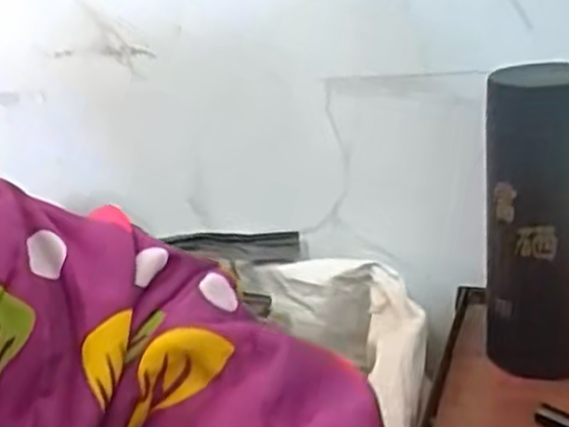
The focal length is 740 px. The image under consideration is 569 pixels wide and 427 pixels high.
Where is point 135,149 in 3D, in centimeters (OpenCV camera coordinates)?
(-12.9, -5.5, 63.9)

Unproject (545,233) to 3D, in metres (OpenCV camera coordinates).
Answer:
(0.149, 0.011, 0.430)

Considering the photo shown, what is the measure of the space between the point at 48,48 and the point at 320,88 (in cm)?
24.2

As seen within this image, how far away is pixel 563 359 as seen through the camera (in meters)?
0.513

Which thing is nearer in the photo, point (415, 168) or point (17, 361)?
point (17, 361)

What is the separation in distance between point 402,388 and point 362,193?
0.665 feet

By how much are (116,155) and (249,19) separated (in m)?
0.326

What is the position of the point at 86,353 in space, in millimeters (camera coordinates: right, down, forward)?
(-61, 43, 226)

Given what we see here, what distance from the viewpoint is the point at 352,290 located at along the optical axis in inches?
21.18

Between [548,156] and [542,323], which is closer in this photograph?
[548,156]

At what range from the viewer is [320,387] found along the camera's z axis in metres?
0.224

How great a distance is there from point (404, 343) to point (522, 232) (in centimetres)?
10.7

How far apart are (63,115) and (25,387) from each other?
18.63 inches

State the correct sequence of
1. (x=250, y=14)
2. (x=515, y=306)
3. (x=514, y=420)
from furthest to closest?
(x=515, y=306)
(x=514, y=420)
(x=250, y=14)

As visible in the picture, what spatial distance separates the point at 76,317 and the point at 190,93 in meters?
0.322

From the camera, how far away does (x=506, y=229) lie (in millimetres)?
454

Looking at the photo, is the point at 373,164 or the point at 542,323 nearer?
the point at 542,323

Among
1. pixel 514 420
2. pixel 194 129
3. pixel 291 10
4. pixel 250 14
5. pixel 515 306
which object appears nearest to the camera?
pixel 291 10

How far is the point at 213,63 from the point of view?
0.459m

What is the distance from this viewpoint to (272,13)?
332mm

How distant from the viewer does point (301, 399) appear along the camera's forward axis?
0.220 meters

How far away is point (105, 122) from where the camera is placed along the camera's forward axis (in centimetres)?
63.7

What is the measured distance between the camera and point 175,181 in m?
0.640
